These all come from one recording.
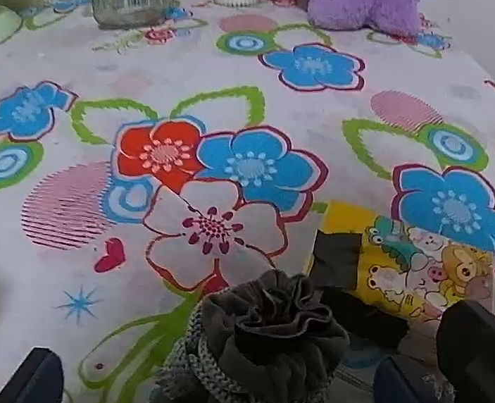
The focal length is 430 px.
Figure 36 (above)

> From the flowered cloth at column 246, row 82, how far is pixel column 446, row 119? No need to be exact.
~146 mm
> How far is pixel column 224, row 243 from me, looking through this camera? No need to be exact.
~188 mm
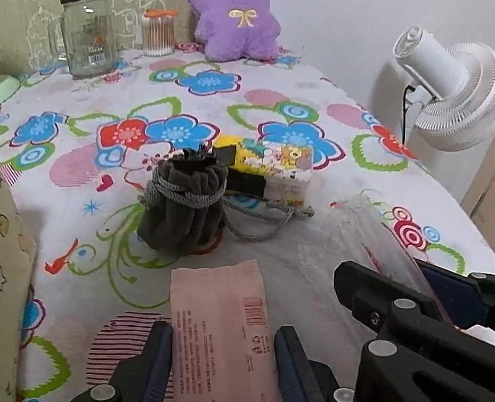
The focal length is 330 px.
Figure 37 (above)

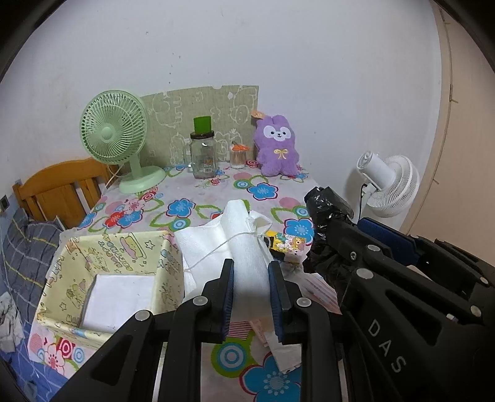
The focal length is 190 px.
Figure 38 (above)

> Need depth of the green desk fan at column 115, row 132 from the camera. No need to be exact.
~355 mm
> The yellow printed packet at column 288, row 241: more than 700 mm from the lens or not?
no
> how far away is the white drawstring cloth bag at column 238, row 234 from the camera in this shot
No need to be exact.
~125 mm
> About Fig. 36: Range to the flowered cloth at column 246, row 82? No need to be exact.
~304 mm
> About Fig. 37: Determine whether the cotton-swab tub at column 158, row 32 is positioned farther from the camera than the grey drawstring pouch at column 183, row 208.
yes
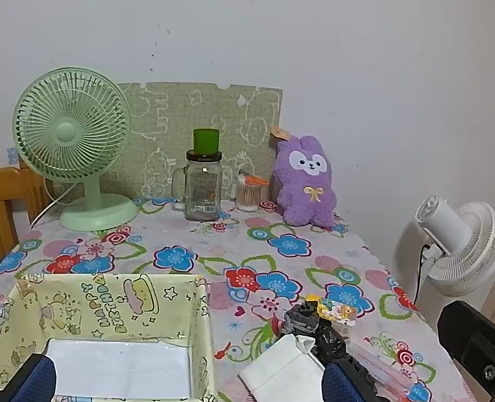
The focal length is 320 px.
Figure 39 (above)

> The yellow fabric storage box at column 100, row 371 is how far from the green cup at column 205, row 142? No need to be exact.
~465 mm
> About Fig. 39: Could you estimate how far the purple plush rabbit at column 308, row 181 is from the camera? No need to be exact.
~699 mm
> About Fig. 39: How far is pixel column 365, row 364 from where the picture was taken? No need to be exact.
~319 mm
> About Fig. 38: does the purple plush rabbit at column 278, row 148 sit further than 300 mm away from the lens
yes
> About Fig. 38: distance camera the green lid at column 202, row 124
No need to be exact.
~483 mm
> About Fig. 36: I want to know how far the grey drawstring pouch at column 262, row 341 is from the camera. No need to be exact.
~96 mm
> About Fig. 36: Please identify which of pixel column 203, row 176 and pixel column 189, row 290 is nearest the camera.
pixel column 189, row 290
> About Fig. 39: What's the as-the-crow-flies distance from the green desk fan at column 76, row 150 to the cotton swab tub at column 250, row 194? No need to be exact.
~385 mm
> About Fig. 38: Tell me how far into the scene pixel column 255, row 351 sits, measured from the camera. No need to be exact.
~198 mm
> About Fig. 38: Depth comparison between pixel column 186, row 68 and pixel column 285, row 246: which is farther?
pixel column 186, row 68
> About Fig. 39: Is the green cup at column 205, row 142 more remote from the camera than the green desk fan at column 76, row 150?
yes
